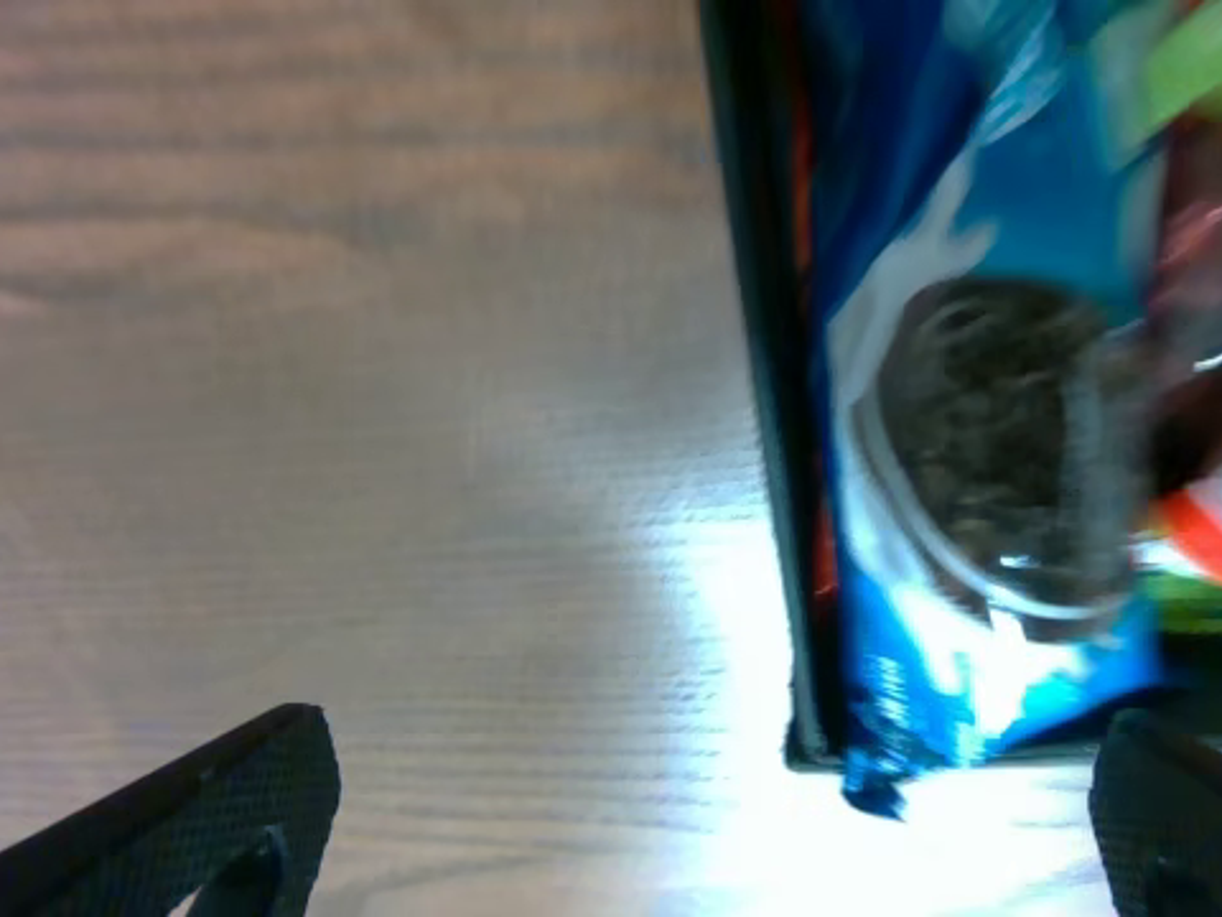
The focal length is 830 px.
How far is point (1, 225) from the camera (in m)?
0.201
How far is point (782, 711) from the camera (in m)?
0.218
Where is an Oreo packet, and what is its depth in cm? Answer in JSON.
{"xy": [986, 182], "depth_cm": 8.3}
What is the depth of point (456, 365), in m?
0.197
